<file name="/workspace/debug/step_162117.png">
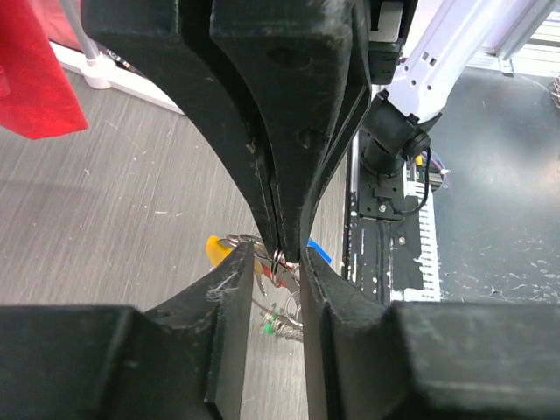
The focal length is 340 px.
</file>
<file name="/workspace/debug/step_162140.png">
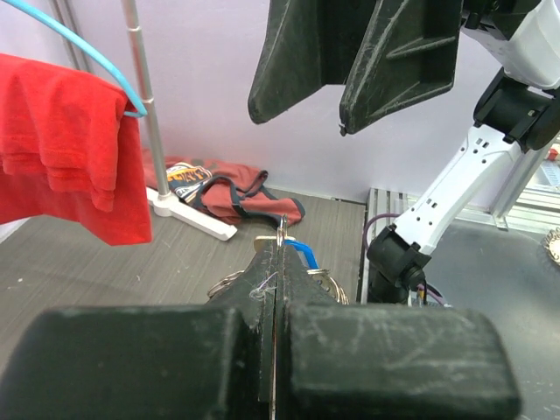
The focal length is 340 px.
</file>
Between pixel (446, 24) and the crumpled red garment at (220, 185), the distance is 25 in.
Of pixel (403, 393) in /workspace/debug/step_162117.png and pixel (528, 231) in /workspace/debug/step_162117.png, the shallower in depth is pixel (403, 393) in /workspace/debug/step_162117.png.
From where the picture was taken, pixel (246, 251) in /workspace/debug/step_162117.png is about 5 in away.
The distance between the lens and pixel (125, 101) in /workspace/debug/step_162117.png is 23 in.
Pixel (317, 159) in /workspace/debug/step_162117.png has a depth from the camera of 4 in.
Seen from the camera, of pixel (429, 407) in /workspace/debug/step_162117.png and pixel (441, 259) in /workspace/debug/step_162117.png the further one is pixel (441, 259) in /workspace/debug/step_162117.png.
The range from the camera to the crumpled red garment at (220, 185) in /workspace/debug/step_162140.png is 29 in.
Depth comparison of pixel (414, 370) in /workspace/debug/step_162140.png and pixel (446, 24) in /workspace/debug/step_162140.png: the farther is pixel (446, 24) in /workspace/debug/step_162140.png.
